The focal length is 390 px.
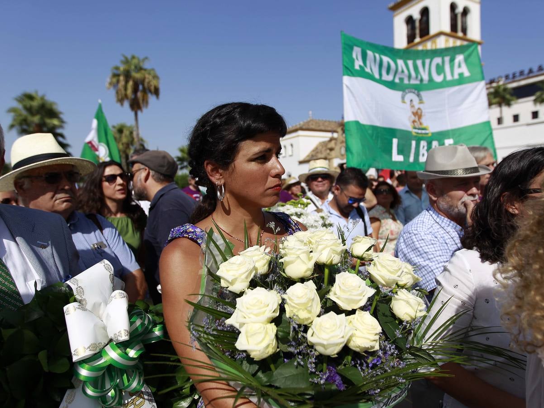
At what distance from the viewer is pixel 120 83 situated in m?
32.1

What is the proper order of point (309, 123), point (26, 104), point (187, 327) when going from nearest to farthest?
1. point (187, 327)
2. point (26, 104)
3. point (309, 123)

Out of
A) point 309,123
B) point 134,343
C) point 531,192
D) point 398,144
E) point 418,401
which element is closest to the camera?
point 134,343

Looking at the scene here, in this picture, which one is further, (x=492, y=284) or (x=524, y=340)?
(x=492, y=284)

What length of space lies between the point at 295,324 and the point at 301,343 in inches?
2.8

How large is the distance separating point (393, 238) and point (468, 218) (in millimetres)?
2489

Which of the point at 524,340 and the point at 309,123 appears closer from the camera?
the point at 524,340

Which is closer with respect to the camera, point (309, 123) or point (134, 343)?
point (134, 343)

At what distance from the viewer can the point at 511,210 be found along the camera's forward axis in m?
1.92

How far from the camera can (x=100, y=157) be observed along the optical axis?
832 centimetres

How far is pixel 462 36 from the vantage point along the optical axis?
38844mm

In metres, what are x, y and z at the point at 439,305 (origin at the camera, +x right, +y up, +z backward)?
(0.79, -0.48, -1.83)

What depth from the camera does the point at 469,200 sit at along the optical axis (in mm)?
3048

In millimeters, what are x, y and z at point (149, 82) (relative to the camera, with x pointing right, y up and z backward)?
(-10022, 9966, -32510)

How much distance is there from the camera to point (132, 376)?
152cm

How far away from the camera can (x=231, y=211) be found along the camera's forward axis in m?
2.10

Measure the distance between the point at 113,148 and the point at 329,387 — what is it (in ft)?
27.5

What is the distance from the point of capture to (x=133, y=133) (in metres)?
37.8

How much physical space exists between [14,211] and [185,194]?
6.56 ft

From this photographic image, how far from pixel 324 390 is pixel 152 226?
3082 millimetres

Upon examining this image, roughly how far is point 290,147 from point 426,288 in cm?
5291

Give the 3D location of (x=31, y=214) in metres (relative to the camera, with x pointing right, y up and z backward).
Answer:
(-1.30, -0.06, -2.16)

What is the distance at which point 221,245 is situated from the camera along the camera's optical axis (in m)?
1.45
